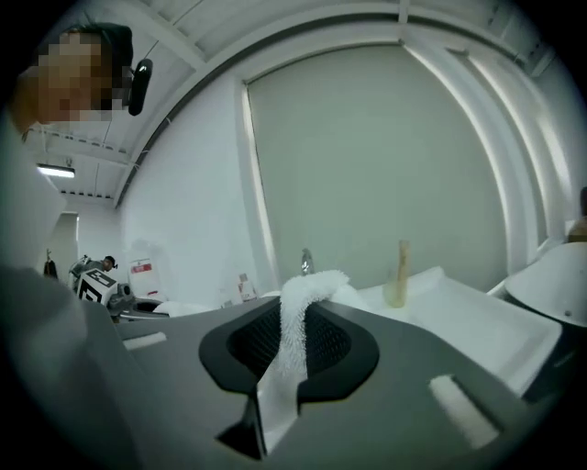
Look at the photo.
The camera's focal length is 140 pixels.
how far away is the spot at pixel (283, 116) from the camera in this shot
79 centimetres
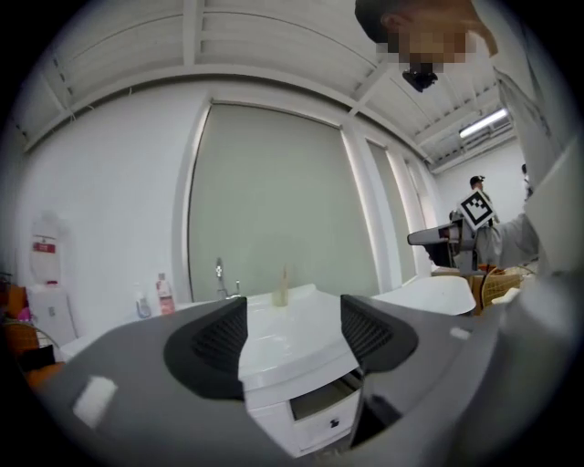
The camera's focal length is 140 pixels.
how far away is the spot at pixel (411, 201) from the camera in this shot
162 centimetres
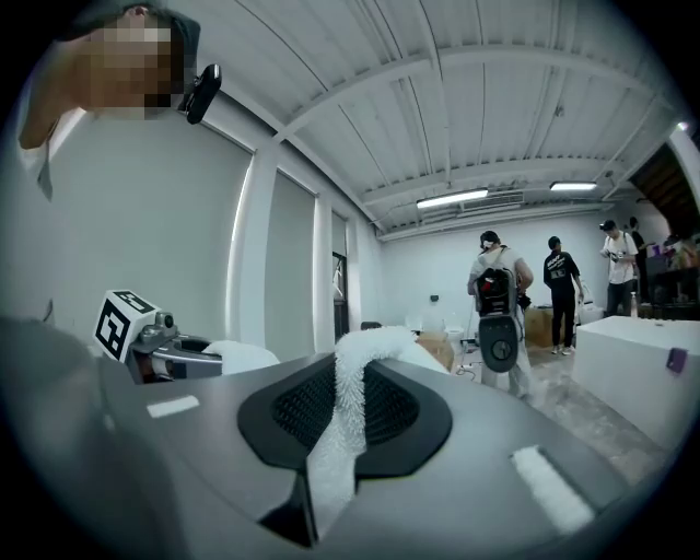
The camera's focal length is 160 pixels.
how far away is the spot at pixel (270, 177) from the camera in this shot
134 centimetres
